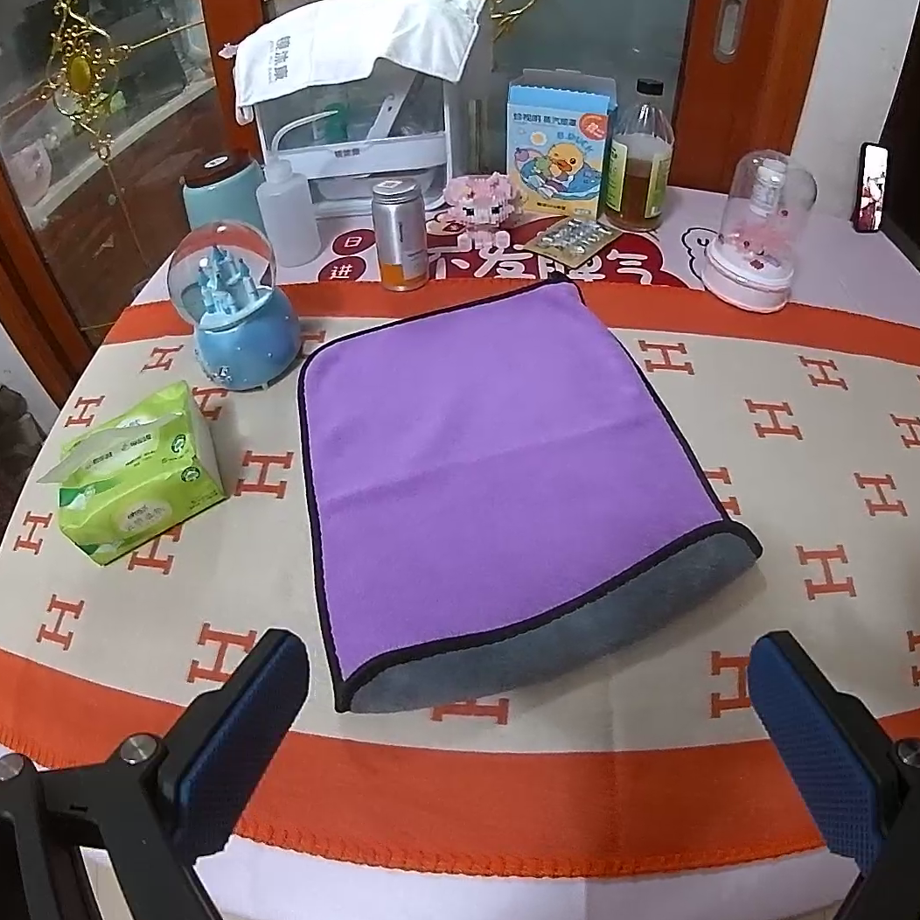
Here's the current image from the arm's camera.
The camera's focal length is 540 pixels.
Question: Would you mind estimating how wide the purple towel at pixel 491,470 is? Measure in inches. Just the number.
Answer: 11.6

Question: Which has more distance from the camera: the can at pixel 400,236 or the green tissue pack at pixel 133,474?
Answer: can

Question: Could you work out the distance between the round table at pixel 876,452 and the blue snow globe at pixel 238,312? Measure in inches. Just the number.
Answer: 23.1

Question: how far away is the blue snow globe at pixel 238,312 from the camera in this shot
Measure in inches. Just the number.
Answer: 15.5

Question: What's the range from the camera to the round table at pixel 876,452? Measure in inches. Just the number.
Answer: 16.8

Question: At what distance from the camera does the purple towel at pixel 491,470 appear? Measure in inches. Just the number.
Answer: 15.7

